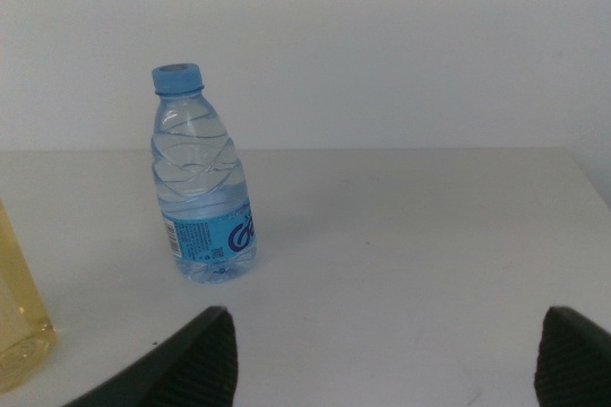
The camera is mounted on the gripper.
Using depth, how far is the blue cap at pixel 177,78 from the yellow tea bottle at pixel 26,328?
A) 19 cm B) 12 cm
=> A)
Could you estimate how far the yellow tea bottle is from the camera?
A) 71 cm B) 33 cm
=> B)
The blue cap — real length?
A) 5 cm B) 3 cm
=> B)
